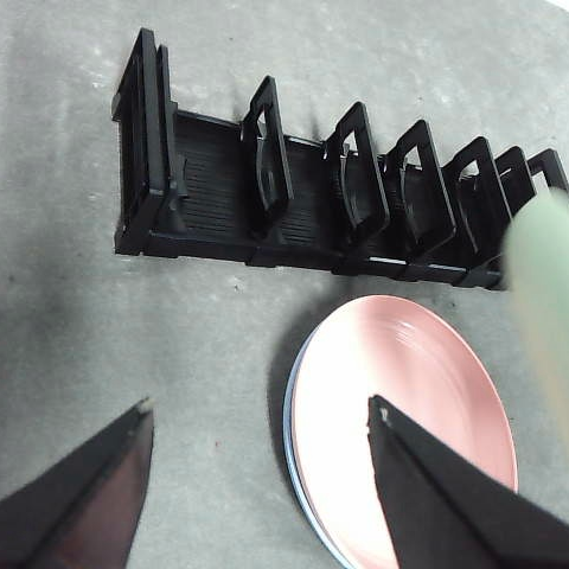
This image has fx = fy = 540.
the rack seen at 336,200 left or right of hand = right
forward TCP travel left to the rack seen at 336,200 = 337 millimeters
